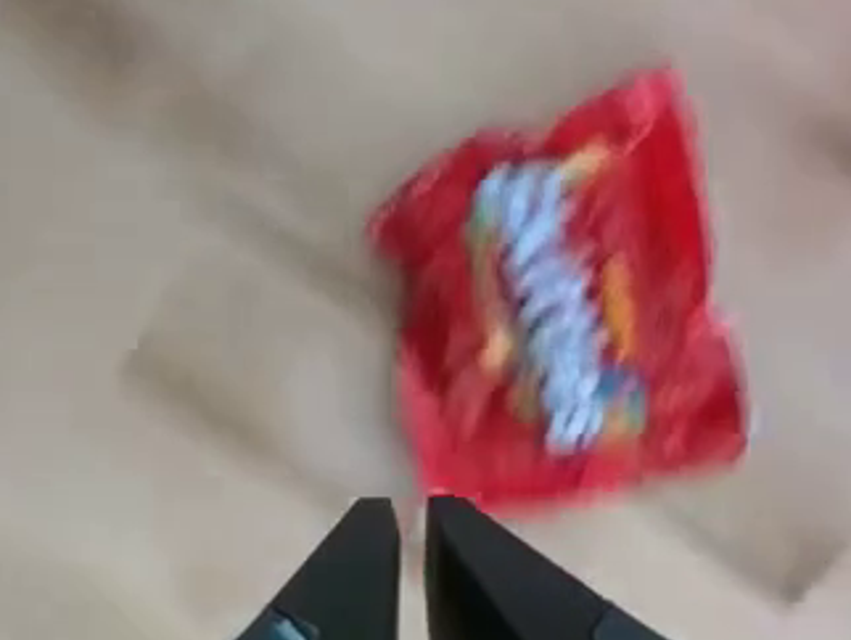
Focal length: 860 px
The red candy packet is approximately 0.06 metres in width.
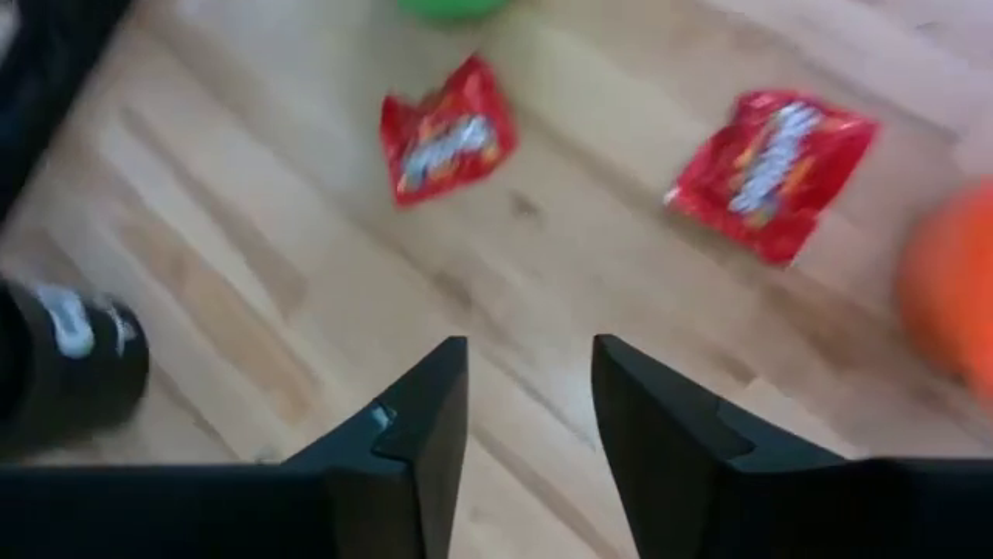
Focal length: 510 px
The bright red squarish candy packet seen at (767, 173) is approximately 0.06 metres in width.
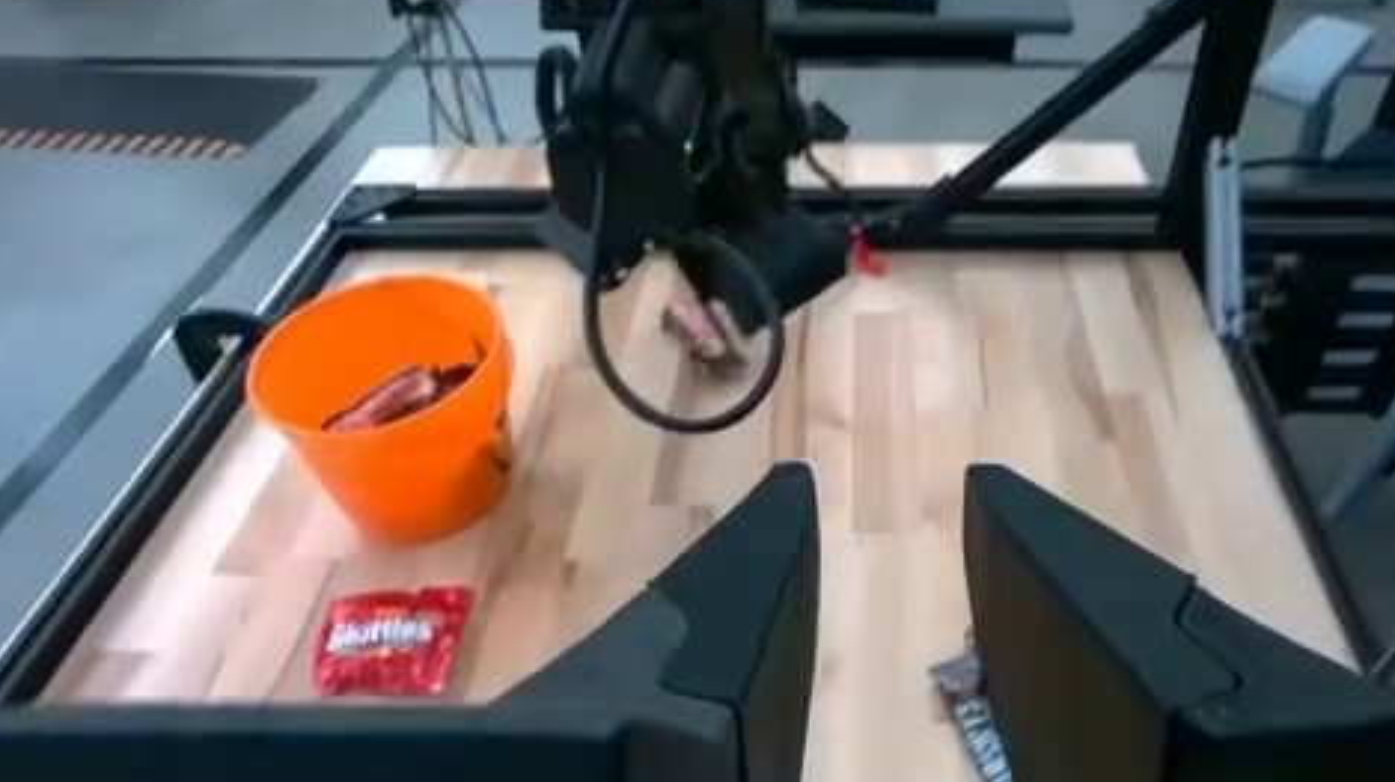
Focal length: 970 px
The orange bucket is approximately 0.14 metres in width.
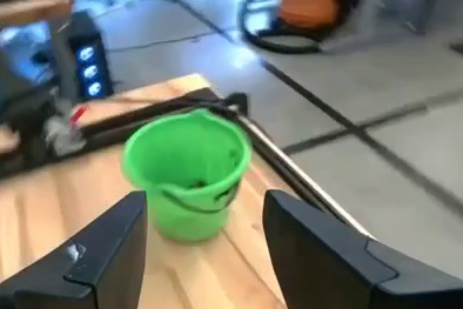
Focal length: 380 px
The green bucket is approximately 0.16 metres in width.
